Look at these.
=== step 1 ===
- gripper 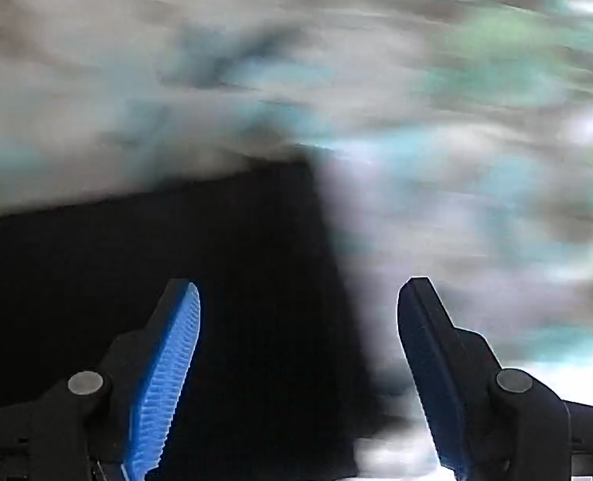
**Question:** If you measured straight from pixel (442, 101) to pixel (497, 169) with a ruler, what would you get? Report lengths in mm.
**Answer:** ~44 millimeters

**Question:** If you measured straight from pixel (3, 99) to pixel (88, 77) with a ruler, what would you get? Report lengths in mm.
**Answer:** ~56 millimeters

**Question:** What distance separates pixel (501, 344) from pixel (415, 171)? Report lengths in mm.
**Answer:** ~87 millimeters

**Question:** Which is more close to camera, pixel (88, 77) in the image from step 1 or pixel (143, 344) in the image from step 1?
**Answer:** Pixel (143, 344) in the image from step 1

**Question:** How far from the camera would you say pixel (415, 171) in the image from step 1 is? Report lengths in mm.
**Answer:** ~213 millimeters

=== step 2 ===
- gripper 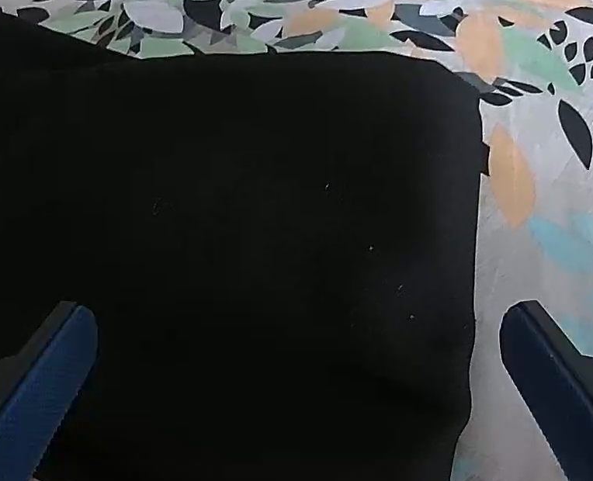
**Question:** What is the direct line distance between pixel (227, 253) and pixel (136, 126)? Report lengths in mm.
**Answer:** ~64 millimeters

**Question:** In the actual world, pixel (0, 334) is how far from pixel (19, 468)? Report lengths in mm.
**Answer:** ~102 millimeters

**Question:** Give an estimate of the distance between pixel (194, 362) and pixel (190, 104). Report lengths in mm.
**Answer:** ~93 millimeters

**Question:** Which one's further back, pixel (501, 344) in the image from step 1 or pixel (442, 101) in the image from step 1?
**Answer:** Pixel (442, 101) in the image from step 1

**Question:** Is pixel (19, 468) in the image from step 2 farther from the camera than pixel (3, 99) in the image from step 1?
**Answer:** No

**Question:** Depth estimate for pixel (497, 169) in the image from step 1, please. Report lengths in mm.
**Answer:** ~213 millimeters

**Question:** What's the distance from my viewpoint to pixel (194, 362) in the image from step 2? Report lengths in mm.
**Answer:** ~144 millimeters

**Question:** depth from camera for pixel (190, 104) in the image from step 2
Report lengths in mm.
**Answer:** ~170 millimeters

